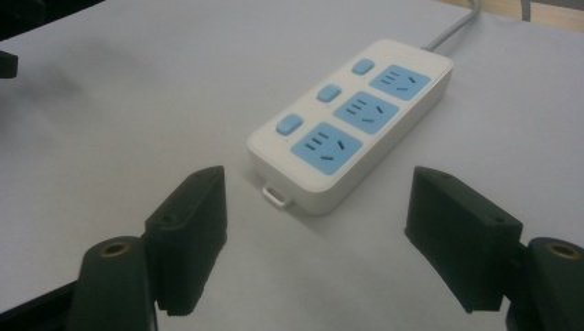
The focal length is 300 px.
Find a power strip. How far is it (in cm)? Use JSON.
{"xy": [321, 144], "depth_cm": 19.3}
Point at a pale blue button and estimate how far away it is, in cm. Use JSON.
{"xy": [364, 65], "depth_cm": 24.1}
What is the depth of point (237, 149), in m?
0.239
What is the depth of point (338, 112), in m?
0.210
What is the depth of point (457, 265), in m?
0.076
